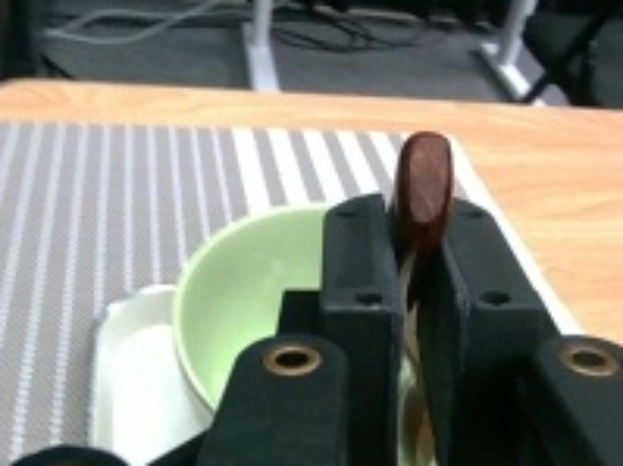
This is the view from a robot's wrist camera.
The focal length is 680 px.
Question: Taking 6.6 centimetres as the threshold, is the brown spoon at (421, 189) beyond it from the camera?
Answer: yes

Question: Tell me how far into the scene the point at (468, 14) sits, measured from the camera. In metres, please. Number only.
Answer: 2.314

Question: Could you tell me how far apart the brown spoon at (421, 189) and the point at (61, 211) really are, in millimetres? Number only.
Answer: 295

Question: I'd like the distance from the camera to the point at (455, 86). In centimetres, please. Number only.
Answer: 197.1

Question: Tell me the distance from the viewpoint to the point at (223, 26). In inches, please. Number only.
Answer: 81.2

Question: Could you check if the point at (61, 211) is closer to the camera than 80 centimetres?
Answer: yes

